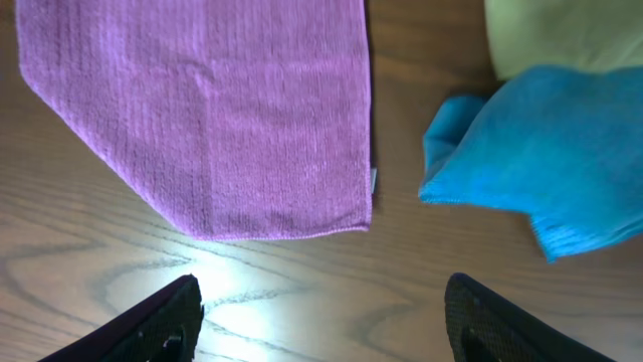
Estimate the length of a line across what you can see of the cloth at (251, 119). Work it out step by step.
Physical span ≈ 25.7 cm
Edges: (63, 119), (369, 119)
Apparent span = 369 - 63 = 306 px
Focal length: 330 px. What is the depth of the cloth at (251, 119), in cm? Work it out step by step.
Distance from the camera = focal length × physical span / apparent span = 330 × 25.7 / 306 = 27.7 cm
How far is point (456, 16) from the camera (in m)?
0.261
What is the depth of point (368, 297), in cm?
27.7
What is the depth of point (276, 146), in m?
0.272
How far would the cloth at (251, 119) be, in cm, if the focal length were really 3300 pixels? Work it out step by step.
Distance from the camera = focal length × physical span / apparent span = 3300 × 25.7 / 306 = 277.2 cm
